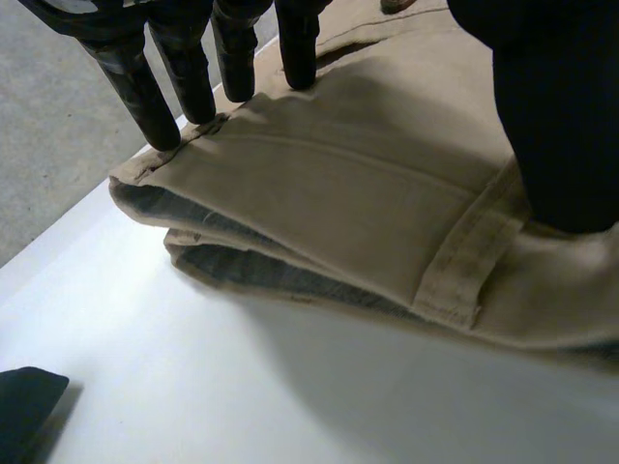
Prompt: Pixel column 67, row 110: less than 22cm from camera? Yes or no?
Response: No.

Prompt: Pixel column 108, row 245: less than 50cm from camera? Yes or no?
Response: Yes.

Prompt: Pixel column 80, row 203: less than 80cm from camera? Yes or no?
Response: Yes.

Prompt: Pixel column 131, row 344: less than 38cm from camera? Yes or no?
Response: Yes.

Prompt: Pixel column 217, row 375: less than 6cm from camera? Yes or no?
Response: No.

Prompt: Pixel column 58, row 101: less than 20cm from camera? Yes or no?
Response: No.

